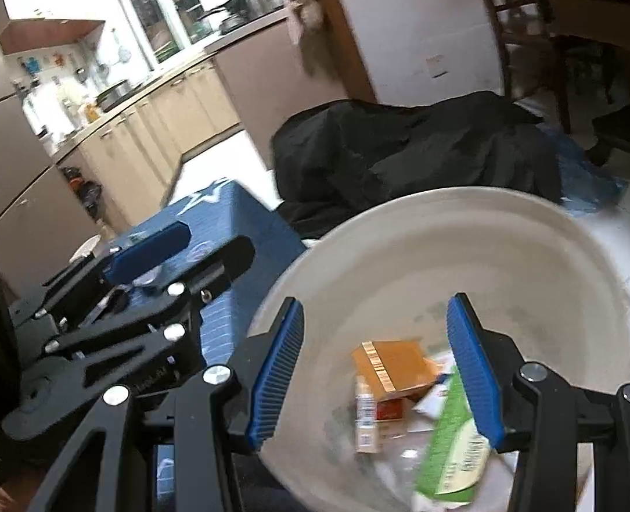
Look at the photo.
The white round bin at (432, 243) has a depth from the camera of 0.30 metres.
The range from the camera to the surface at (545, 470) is 0.05 metres.
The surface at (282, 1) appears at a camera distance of 1.72 metres.
